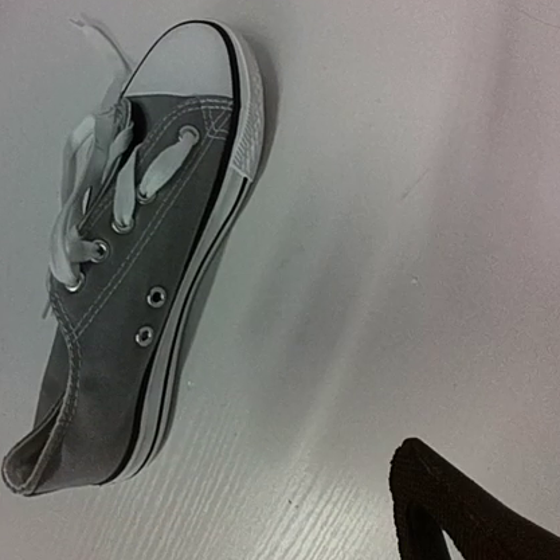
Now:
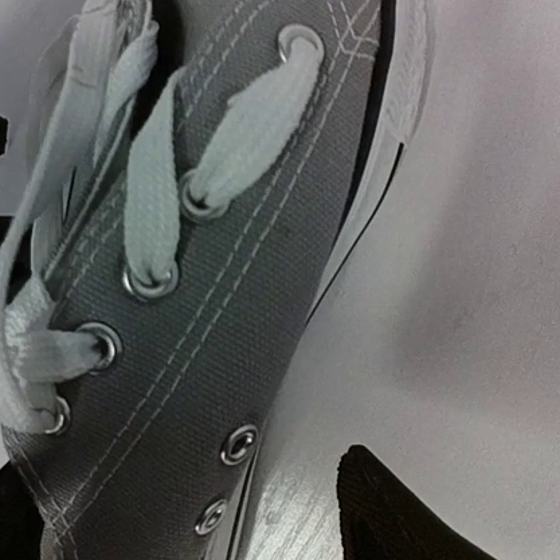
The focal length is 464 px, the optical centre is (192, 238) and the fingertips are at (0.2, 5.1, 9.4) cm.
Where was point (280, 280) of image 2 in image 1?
[175, 226]
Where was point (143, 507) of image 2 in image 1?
[111, 326]
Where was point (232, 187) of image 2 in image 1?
[155, 189]
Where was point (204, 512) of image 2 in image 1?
[139, 329]
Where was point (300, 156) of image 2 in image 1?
[184, 178]
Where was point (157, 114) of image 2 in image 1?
[129, 161]
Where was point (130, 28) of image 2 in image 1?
[120, 124]
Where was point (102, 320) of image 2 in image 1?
[103, 238]
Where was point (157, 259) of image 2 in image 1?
[126, 216]
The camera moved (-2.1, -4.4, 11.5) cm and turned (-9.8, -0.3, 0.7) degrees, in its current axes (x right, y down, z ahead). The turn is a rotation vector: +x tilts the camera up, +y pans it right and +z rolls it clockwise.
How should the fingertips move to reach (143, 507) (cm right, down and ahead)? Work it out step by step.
Match in image 1: (111, 326)
Lens distortion: too large to triangulate
Depth ≈ 7.9 cm
Right of the camera ≈ -1.0 cm
Down from the camera ≈ 5.2 cm
From the fingertips = (right, down, depth) - fingertips = (-1.0, 5.2, 7.9) - (0.2, 5.1, 9.4) = (-1.2, 0.1, -1.5) cm
Is that point where the fingertips would close? yes
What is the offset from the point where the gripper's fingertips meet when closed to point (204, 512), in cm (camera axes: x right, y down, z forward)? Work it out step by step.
Match in image 1: (139, 329)
Lens distortion: too large to triangulate
Depth ≈ 8.6 cm
Right of the camera ≈ 0.2 cm
Down from the camera ≈ 5.7 cm
From the fingertips = (right, down, depth) - fingertips = (0.2, 5.7, 8.6) - (0.2, 5.1, 9.4) = (0.0, 0.6, -0.8) cm
Is that point where the fingertips would close? yes
